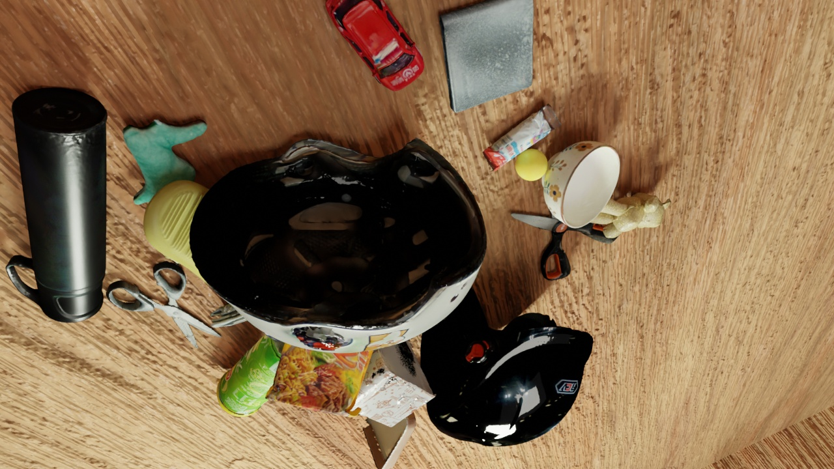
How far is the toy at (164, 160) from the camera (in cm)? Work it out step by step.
Edges: (150, 123), (150, 200)
Actual size across the line of sight ≈ 7.4 cm
Size in the image = 200 − 123 = 77 px
Focal length ≈ 600 px
Distance from the camera = focal length × actual size / size in the image = 600 × 7.4 / 77 = 57.7 cm
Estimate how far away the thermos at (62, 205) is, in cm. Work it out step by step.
Edges: (58, 86), (55, 320)
Actual size across the line of sight ≈ 21.9 cm
Size in the image = √((58 − 55)² + (320 − 86)²) = 234 px
Distance from the camera = focal length × actual size / size in the image = 600 × 21.9 / 234 = 56.2 cm
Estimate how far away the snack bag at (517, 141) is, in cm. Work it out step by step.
Edges: (487, 160), (555, 113)
Actual size across the line of sight ≈ 10.1 cm
Size in the image = √((555 − 487)² + (160 − 113)²) = 83 px
Distance from the camera = focal length × actual size / size in the image = 600 × 10.1 / 83 = 73.0 cm
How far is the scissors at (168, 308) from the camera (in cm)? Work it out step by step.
Edges: (153, 269), (197, 347)
Actual size across the line of sight ≈ 11.0 cm
Size in the image = √((197 − 153)² + (347 − 269)²) = 90 px
Distance from the camera = focal length × actual size / size in the image = 600 × 11.0 / 90 = 73.3 cm
